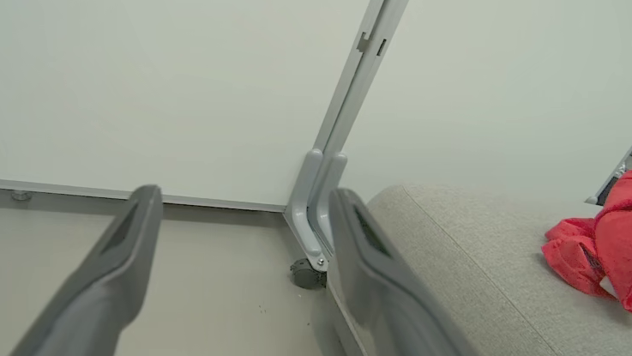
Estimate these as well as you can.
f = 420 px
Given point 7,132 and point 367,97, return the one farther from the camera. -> point 367,97
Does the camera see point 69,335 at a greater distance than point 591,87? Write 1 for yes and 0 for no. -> 0
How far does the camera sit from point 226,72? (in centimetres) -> 77.3 cm
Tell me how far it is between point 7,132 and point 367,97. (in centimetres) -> 70.5 cm
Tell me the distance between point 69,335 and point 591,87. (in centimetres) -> 136.0 cm
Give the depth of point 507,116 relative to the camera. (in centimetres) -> 112.4 cm
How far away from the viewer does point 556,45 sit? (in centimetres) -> 106.4 cm
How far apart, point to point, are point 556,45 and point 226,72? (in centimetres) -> 76.6 cm
